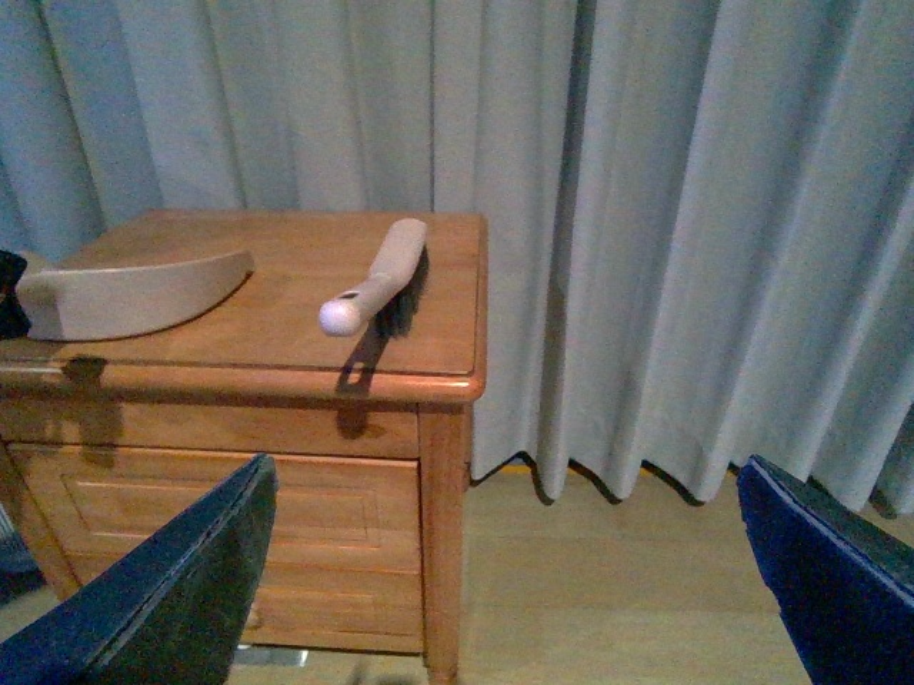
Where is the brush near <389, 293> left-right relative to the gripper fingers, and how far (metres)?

0.059 metres left.

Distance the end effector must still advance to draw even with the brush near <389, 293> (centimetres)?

About 30.4 centimetres.

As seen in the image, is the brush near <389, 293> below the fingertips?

No.

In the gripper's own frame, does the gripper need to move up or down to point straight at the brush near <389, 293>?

Down.

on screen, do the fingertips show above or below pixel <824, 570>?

Above.

